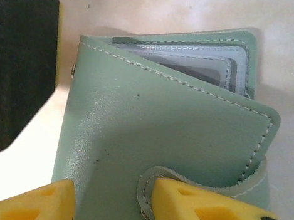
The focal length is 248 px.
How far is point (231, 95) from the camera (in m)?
0.086
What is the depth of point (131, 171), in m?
0.096
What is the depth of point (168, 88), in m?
0.091
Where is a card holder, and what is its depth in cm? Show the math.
Location: (165, 128)
Opposite edges: (58, 143), (275, 134)
Span in pixels = sqrt((275 - 58)^2 + (143 - 134)^2) = 217 px
True span ≈ 8.3 cm
Distance from the camera = focal length * true span / span in pixels = 248 * 8.3 / 217 = 9.5 cm
